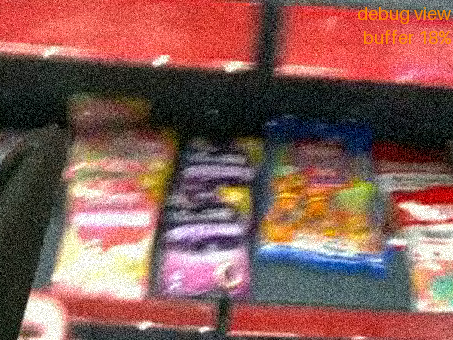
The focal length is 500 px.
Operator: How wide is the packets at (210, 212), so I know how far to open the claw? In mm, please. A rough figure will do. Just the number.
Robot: 118
